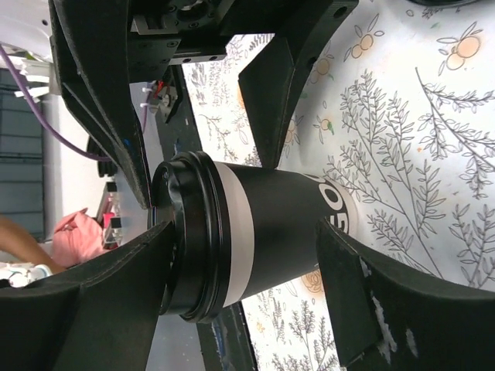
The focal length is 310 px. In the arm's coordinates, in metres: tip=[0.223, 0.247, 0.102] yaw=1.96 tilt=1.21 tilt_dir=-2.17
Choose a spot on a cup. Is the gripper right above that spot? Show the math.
Cup: at (244, 219)
Spot straight below the gripper: (244, 227)
Gap right in the picture ≈ 0.005 m
Gap up in the picture ≈ 0.003 m
Picture right, in the arm's axes = (cos(yaw), sin(yaw)) = (cos(1.96), sin(1.96)) = (-0.379, 0.925)
Picture up, in the arm's axes = (-sin(yaw), cos(yaw)) = (-0.925, -0.379)
Move = gap right * picture right + gap up * picture up = 0.005 * (-0.379, 0.925) + 0.003 * (-0.925, -0.379) = (-0.005, 0.003) m
New position = tip + move = (0.223, 0.247) + (-0.005, 0.003) = (0.218, 0.250) m
Length of the move = sqrt((-0.005)^2 + 0.003^2) = 0.006 m
Lined up (within 0.02 m)? 0.006 < 0.02, so yes
